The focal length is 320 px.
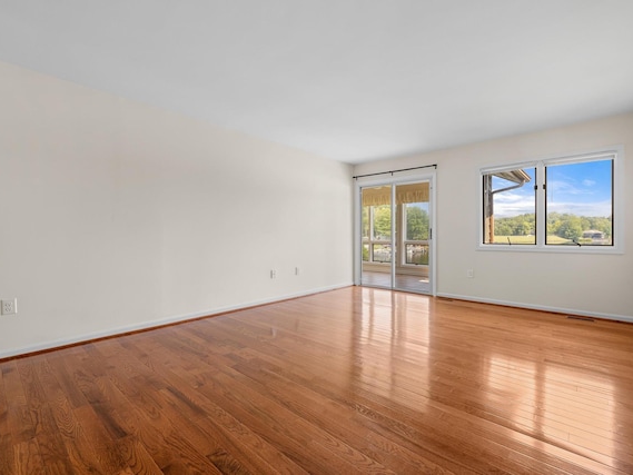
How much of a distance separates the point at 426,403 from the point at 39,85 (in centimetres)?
417

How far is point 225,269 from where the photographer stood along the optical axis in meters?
4.43

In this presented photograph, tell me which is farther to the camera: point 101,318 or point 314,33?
point 101,318

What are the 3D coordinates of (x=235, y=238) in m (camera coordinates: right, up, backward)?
(-1.14, -0.02, -4.55)

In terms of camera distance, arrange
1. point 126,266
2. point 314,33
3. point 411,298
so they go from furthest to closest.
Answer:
point 411,298
point 126,266
point 314,33

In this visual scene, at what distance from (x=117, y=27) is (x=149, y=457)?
2.74 meters

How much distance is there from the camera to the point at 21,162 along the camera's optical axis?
289 centimetres

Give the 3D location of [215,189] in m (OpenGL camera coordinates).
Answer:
(-1.35, 0.64, -4.31)

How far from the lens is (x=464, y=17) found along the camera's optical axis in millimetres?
2112

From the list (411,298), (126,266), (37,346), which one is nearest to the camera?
(37,346)

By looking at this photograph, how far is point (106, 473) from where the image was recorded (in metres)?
1.47

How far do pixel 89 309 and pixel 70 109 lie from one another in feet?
6.45

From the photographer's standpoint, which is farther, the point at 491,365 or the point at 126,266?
the point at 126,266

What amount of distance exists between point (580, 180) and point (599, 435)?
12.1 ft

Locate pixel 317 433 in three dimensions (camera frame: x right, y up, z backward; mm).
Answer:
(9, -1064, -1738)

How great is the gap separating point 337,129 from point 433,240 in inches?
100

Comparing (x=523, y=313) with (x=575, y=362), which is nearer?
(x=575, y=362)

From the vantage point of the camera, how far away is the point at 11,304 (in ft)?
9.32

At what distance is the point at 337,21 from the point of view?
2199mm

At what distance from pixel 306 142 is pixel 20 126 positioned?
3.34m

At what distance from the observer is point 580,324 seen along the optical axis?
3.73 meters

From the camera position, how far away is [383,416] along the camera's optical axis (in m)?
1.88

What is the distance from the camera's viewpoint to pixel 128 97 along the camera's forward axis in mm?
3496
